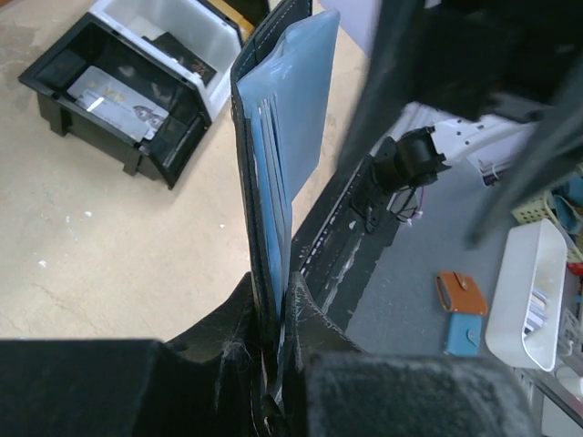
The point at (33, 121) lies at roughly 41.2 cm from the camera.
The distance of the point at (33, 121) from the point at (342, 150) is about 42.7 cm.
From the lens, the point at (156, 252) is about 44.3 cm away.
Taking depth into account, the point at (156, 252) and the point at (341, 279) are 28.4 cm apart.
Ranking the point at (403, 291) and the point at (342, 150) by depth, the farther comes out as the point at (403, 291).
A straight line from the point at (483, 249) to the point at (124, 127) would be 74.6 cm long.
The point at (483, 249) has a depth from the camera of 78.8 cm.
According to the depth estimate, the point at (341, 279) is 57.0 cm from the camera.
